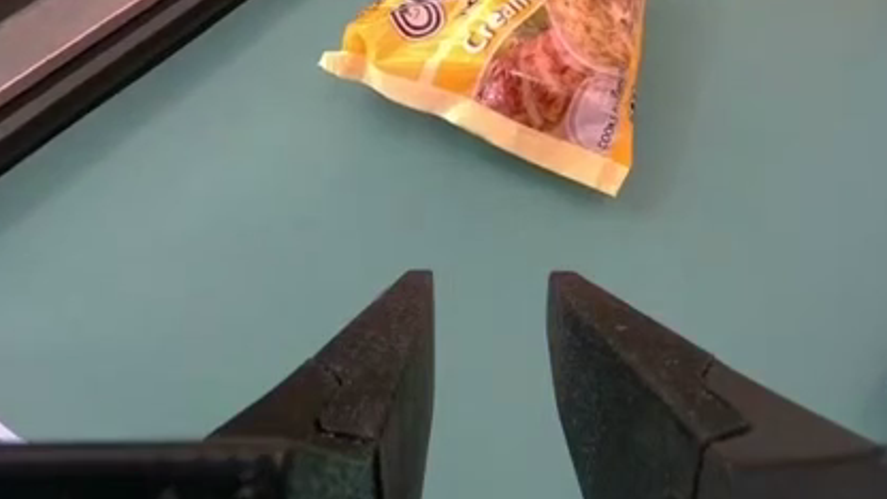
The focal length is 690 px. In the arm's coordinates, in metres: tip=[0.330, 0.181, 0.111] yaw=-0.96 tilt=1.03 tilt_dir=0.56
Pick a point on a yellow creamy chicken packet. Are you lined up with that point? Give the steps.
Yellow creamy chicken packet: pixel (502, 20)
Going straight down, the gripper lands at: (437, 494)
Gap right in the picture ≈ 0.022 m
Gap up in the picture ≈ 0.157 m
Picture right, in the arm's axes = (cos(yaw), sin(yaw)) = (cos(-0.96), sin(-0.96)) = (0.574, -0.819)
Picture up, in the arm's axes = (-sin(yaw), cos(yaw)) = (0.819, 0.574)
Move = gap right · picture right + gap up · picture up = 0.022 · (0.574, -0.819) + 0.157 · (0.819, 0.574) = (0.141, 0.072) m
New position = tip + move = (0.330, 0.181) + (0.141, 0.072) = (0.471, 0.253) m
Length of the move = √(0.141² + 0.072²) = 0.158 m
Lined up (within 0.02 m)? 0.158 ≥ 0.02, so no
